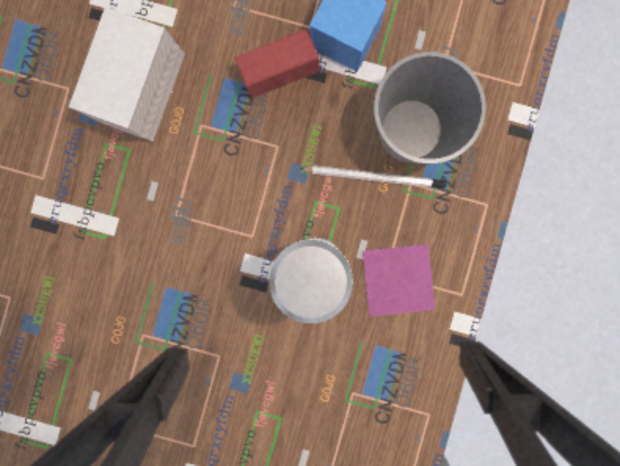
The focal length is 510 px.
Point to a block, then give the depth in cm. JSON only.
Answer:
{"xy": [278, 63], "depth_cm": 41.9}

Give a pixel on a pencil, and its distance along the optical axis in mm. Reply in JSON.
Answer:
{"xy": [375, 176], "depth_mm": 447}

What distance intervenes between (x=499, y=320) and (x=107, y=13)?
1.09 metres

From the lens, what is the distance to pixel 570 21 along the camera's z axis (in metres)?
1.22

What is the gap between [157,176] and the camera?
46.0 cm

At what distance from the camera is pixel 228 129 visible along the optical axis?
45.8cm

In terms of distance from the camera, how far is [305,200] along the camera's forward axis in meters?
0.46

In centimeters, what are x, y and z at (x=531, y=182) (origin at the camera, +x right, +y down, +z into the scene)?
(53.3, -12.1, 122.3)

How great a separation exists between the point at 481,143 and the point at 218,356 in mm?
299

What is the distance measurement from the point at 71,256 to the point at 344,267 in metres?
0.27

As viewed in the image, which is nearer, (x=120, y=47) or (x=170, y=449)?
(x=120, y=47)

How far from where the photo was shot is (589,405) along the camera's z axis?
1.22m

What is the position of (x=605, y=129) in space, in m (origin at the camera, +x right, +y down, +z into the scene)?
(0.711, -0.249, 1.218)

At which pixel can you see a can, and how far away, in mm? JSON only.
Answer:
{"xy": [311, 281], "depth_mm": 322}

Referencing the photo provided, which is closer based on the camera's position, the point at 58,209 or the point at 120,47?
the point at 120,47

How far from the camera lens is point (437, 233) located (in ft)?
1.48

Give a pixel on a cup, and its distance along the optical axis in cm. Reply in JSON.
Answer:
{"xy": [429, 109], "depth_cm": 44.9}

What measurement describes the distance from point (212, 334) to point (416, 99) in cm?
27.4

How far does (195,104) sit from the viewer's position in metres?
0.46

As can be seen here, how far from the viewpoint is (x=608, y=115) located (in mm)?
1218

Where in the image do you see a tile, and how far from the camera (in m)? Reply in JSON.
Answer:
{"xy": [399, 280], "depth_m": 0.451}
